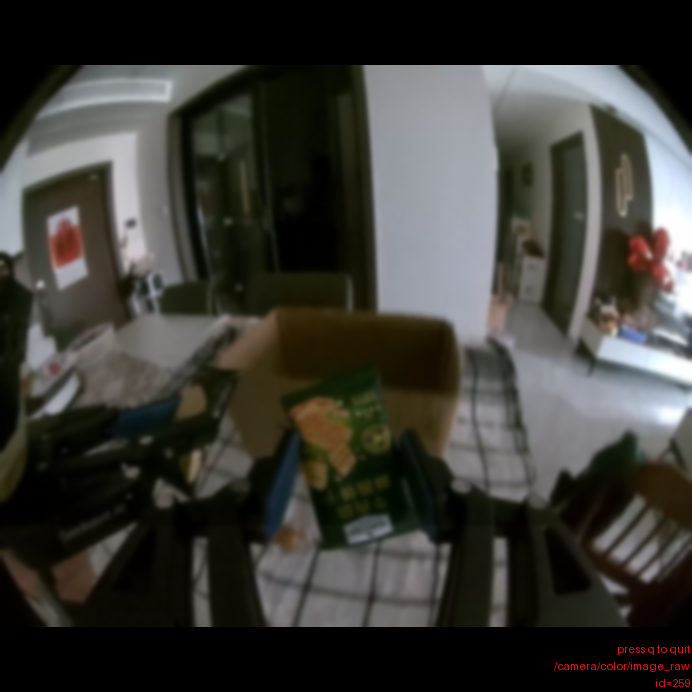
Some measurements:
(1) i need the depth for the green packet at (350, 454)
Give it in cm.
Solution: ~11.3 cm
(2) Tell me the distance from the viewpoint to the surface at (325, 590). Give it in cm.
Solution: ~18.3 cm
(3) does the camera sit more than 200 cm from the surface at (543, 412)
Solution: no
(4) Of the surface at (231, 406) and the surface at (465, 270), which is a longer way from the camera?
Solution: the surface at (465, 270)
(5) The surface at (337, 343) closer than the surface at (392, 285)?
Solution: yes
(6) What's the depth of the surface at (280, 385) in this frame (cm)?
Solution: ~22.3 cm
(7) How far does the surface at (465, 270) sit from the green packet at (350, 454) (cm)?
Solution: ~132.3 cm
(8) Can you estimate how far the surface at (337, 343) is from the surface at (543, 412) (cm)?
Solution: ~154.5 cm
